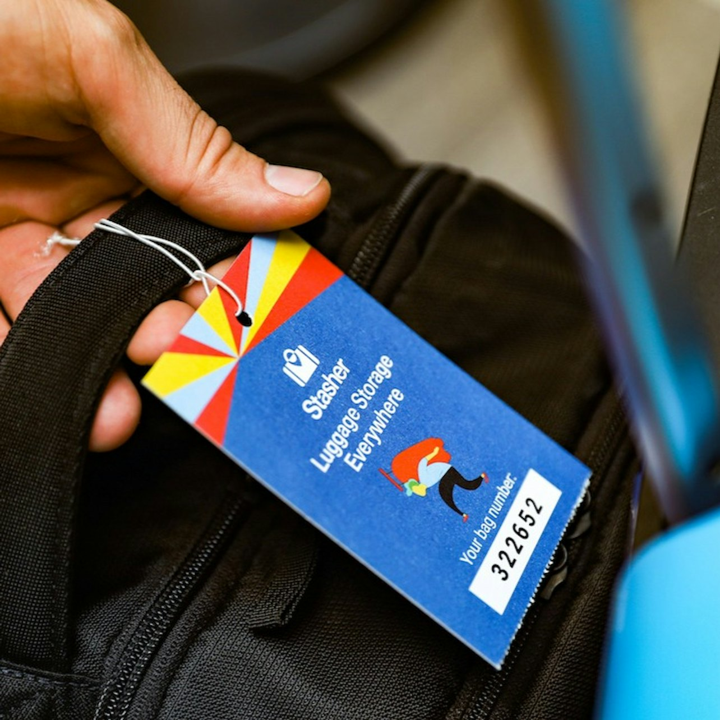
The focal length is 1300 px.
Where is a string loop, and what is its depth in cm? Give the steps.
Position in the image: (179, 262)
Edge pixels: (104, 218), (252, 321)
Size in pixels = √((252 − 104)² + (321 − 218)²) = 180 px
Physical size ≈ 4.4 cm
Depth = focal length × physical size ÷ size in pixels = 1300 × 4.4 ÷ 180 = 31.8 cm
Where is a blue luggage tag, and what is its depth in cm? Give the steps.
Position in the image: (374, 440)
Edge pixels: (212, 296), (539, 580)
Size in pixels = √((539 − 212)² + (580 − 296)²) = 433 px
Physical size ≈ 10.1 cm
Depth = focal length × physical size ÷ size in pixels = 1300 × 10.1 ÷ 433 = 30.3 cm
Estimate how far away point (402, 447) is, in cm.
30.4
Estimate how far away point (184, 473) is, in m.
0.344
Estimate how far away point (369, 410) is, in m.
0.304
